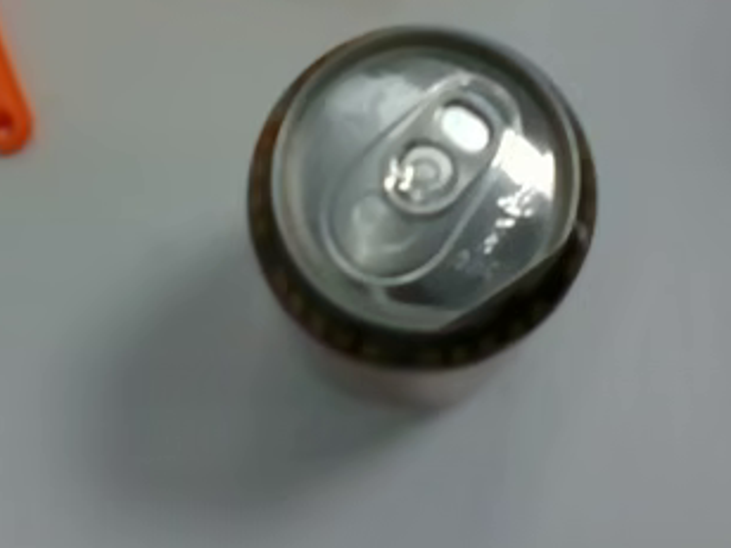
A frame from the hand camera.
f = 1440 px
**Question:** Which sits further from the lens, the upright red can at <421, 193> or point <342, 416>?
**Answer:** Point <342, 416>

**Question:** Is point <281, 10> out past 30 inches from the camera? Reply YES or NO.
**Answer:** NO

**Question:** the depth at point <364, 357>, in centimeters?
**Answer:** 25.0 centimeters

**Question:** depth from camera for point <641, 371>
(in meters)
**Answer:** 0.353 meters

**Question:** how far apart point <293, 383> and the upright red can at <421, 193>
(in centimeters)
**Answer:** 11.5 centimeters

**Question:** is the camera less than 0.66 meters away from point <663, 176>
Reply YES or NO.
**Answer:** YES

